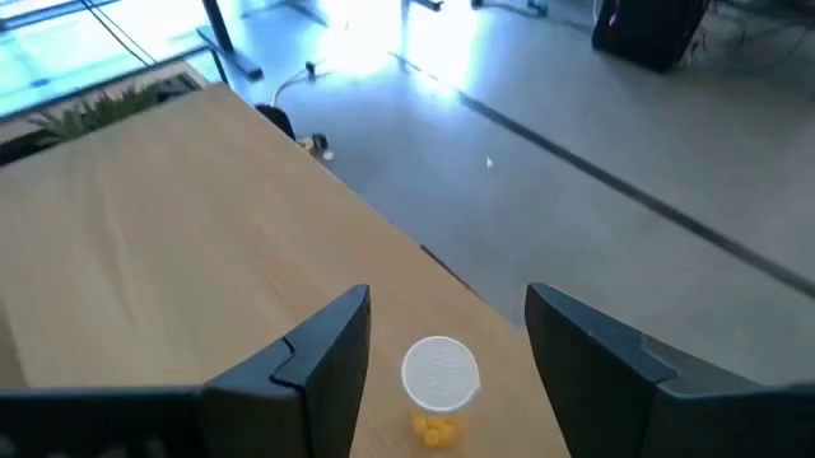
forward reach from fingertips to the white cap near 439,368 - 2 centimeters
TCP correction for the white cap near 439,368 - left by 0 centimeters and down by 4 centimeters
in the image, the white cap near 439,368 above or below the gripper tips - below
